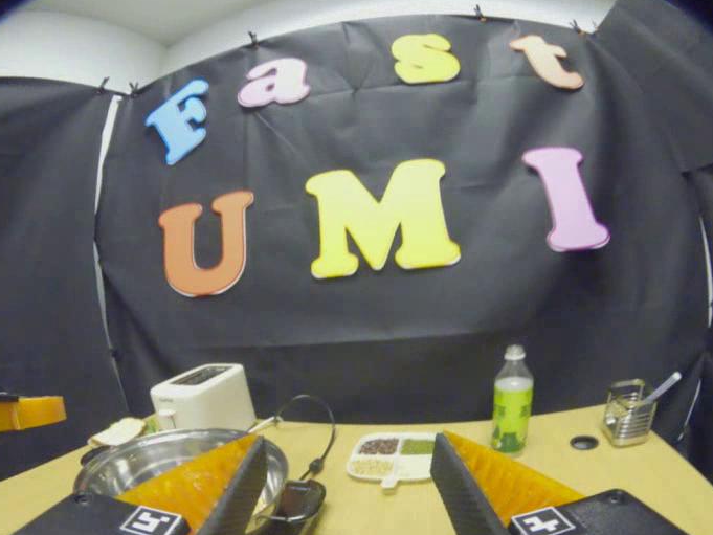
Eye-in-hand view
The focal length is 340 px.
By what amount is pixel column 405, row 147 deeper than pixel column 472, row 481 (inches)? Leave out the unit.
28.5

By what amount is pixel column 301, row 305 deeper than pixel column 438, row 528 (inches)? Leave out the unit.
21.2

